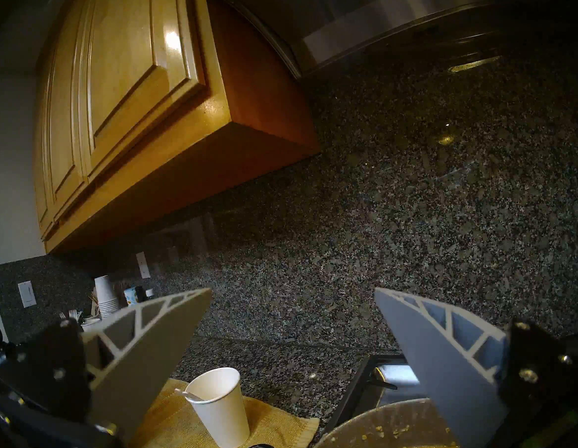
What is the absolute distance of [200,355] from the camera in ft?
2.25

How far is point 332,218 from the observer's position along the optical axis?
52.6 cm

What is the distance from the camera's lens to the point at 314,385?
446 mm

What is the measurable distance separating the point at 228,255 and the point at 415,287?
19.57 inches

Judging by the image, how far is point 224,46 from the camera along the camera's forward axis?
0.30 m

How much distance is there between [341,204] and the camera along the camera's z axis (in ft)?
1.68

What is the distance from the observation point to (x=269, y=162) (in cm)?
50.5

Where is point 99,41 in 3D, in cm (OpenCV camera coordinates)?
(-41.9, -40.5, 41.7)

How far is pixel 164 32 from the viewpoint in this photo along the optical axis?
298mm

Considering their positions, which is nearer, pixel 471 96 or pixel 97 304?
pixel 471 96

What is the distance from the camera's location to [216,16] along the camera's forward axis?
293mm

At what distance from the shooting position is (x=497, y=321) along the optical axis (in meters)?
0.38

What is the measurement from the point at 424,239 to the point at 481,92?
28.3 cm

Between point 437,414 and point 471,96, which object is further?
point 471,96

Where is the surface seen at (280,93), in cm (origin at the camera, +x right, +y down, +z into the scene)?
(-1.6, -22.8, 40.8)

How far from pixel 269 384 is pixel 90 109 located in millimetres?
709

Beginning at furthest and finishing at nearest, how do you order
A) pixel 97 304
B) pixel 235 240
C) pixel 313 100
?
pixel 97 304, pixel 235 240, pixel 313 100

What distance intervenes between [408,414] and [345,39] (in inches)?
21.98

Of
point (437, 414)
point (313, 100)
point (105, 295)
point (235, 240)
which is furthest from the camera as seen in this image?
point (105, 295)

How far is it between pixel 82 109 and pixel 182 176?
0.33m

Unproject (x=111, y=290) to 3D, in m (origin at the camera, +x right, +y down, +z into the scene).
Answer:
(-0.773, 0.287, 0.958)

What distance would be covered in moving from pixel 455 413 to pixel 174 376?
73.0cm
